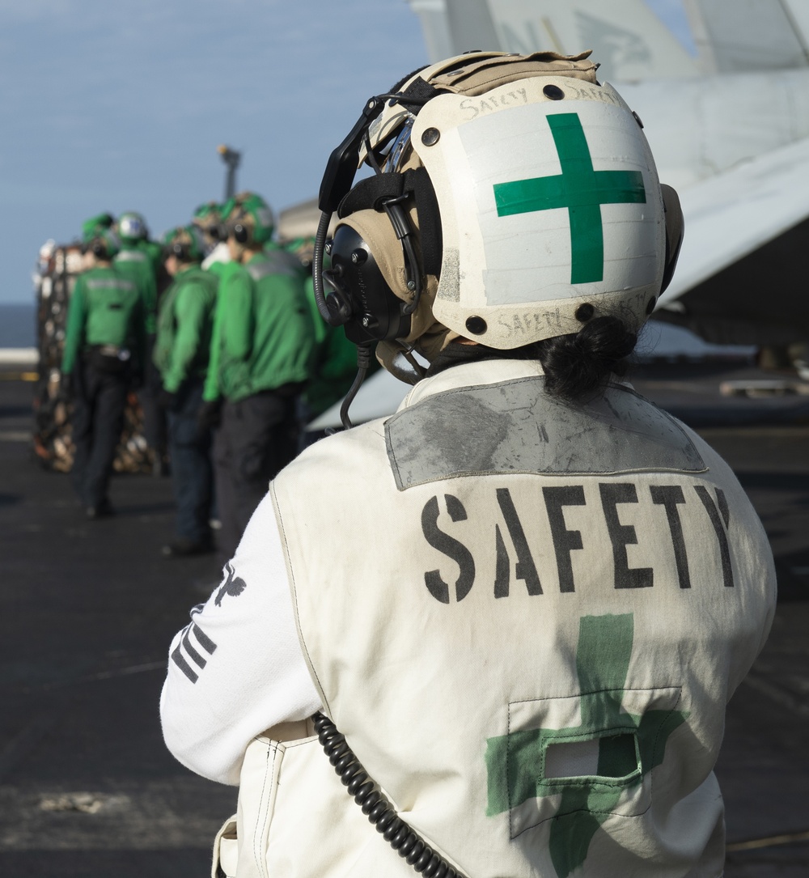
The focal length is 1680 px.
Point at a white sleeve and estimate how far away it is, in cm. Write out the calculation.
Pixel: (237, 660)
Endpoints: (205, 776), (268, 497)
Size in pixels = √((268 - 205)² + (776 - 497)²) = 286 px
True size ≈ 21.9 cm
Distance = focal length · true size / size in pixels = 1680 · 21.9 / 286 = 128.6 cm
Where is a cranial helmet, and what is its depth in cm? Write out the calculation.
Pixel: (496, 207)
Endpoints: (317, 241), (656, 176)
Size in pixels = √((656 - 317)² + (241 - 176)²) = 345 px
True size ≈ 27.8 cm
Distance = focal length · true size / size in pixels = 1680 · 27.8 / 345 = 135.4 cm
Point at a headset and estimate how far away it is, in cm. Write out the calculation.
Pixel: (352, 252)
Endpoints: (360, 344), (400, 81)
Size in pixels = √((400 - 360)² + (344 - 81)²) = 266 px
True size ≈ 22.3 cm
Distance = focal length · true size / size in pixels = 1680 · 22.3 / 266 = 140.8 cm
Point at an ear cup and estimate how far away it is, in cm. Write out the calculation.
Pixel: (362, 291)
Endpoints: (337, 227), (382, 340)
Size in pixels = √((382 - 337)² + (340 - 227)²) = 122 px
True size ≈ 10.2 cm
Distance = focal length · true size / size in pixels = 1680 · 10.2 / 122 = 140.5 cm
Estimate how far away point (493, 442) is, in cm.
127.7
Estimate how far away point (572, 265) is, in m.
1.338
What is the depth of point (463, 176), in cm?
133.0
